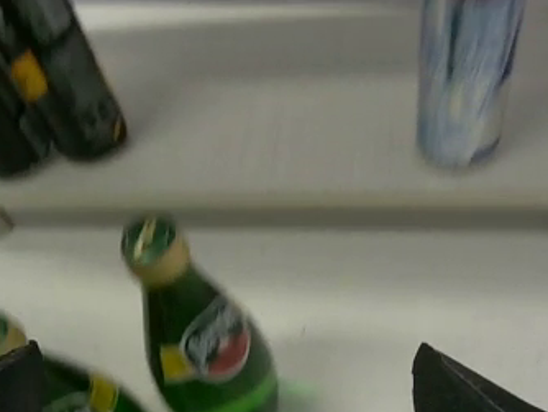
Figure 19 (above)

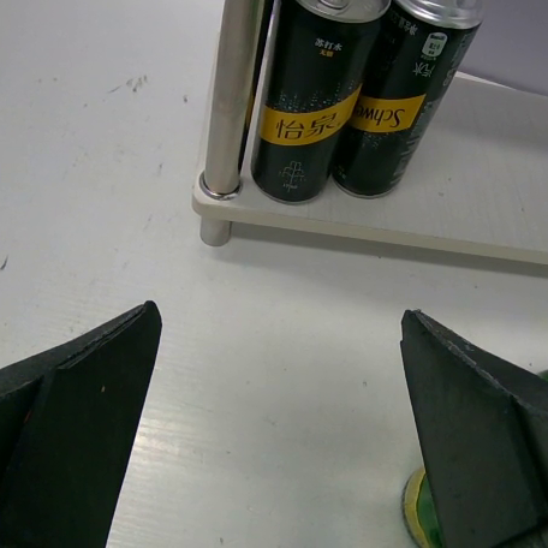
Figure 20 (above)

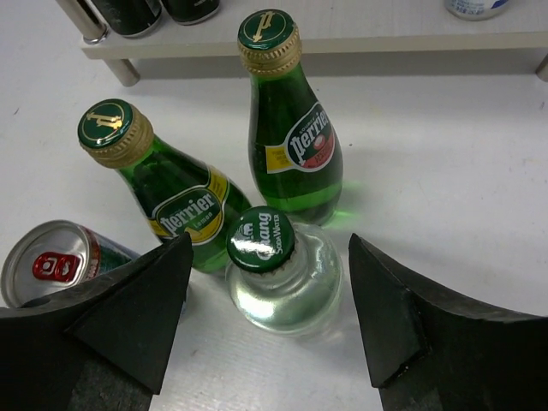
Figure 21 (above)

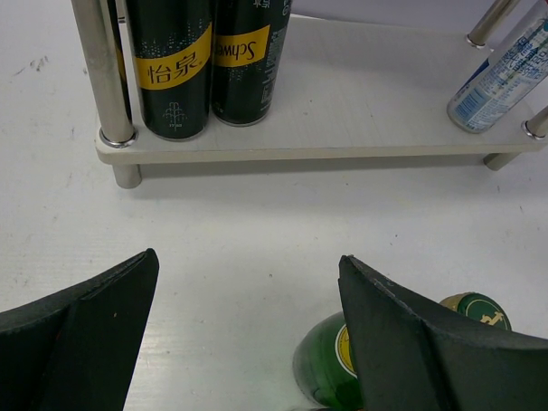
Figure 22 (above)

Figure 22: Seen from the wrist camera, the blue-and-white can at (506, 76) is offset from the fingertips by 23.2 centimetres to the right.
